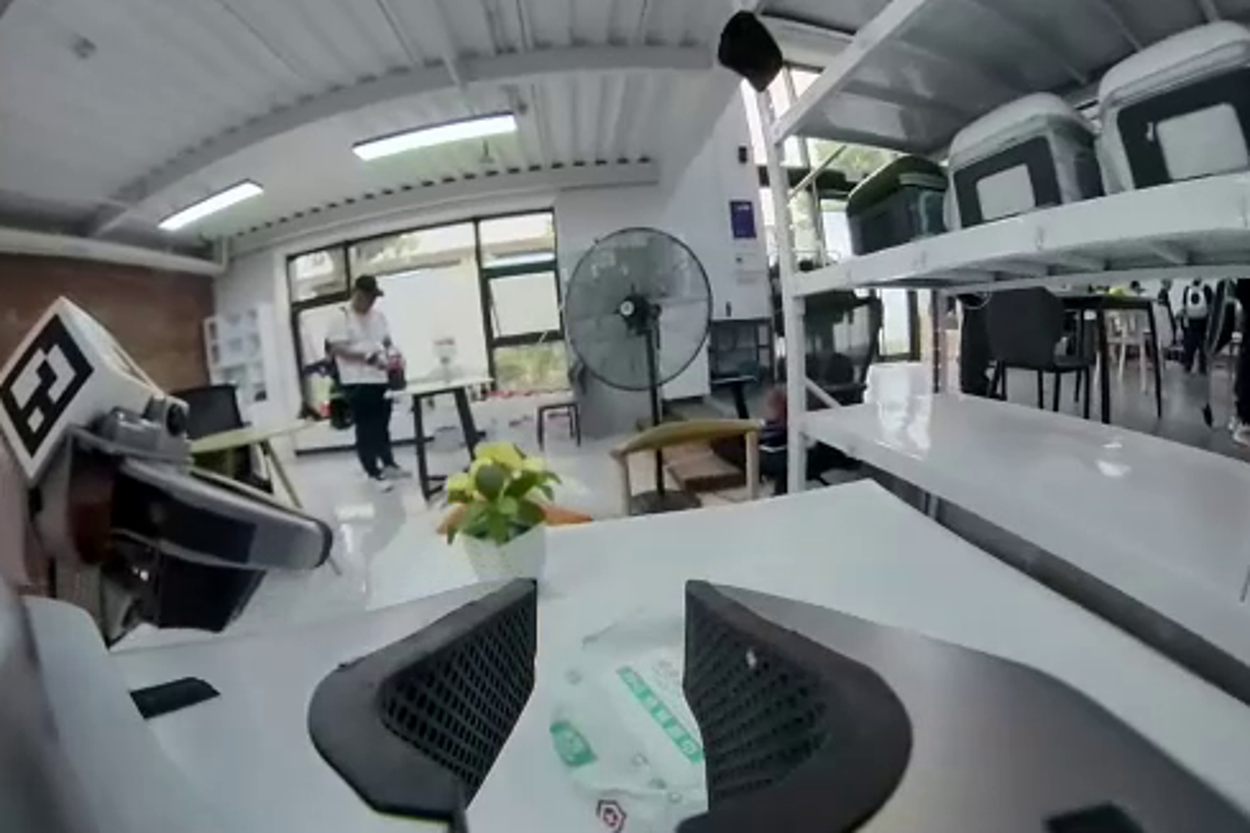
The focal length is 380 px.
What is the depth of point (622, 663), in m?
0.23
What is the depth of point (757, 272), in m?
4.31
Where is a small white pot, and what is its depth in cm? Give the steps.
Position in the image: (520, 558)
Endpoints: (469, 553), (543, 553)
Apparent size = 543 - 469 = 74 px
True size ≈ 7.6 cm
Distance = focal length × true size / apparent size = 380 × 7.6 / 74 = 39.0 cm
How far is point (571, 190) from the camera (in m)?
4.08
